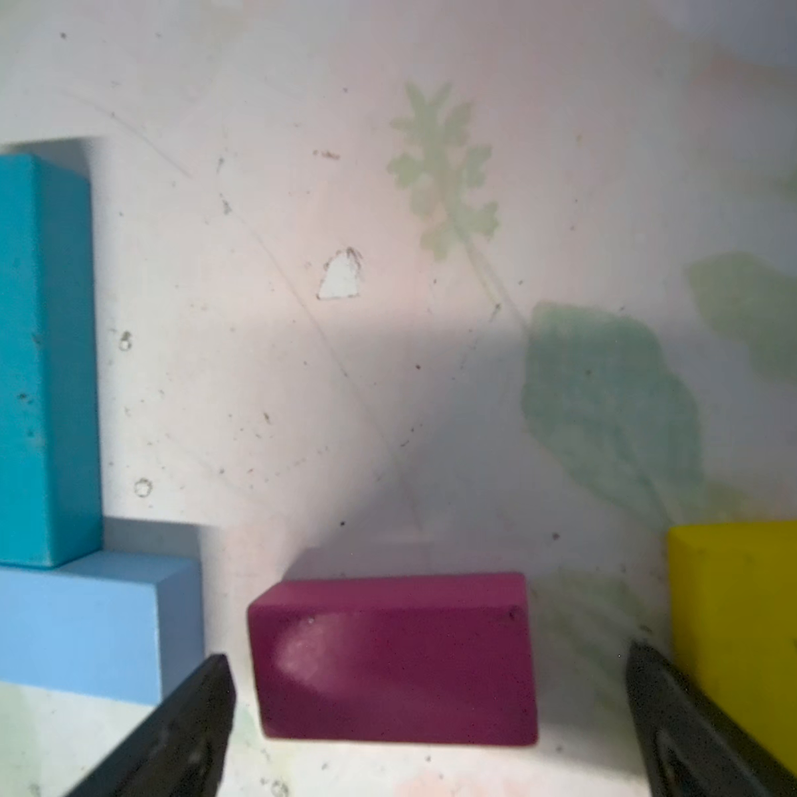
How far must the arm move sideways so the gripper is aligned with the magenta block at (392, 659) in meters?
Left by 0.009m.
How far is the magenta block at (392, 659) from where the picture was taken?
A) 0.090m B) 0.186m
A)
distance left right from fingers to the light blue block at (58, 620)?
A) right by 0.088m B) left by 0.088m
B)
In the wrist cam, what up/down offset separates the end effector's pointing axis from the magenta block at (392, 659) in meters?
Up by 0.005m.
